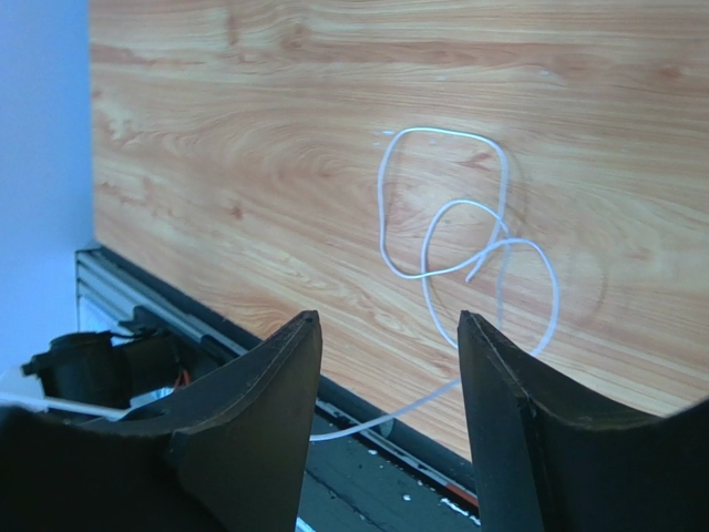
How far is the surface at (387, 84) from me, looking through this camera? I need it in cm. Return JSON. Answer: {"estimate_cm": 33.3}
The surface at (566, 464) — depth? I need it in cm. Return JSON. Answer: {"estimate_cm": 5.4}
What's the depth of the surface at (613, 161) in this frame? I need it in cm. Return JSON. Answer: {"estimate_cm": 24.1}
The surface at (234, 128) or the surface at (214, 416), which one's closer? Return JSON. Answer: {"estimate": "surface at (214, 416)"}
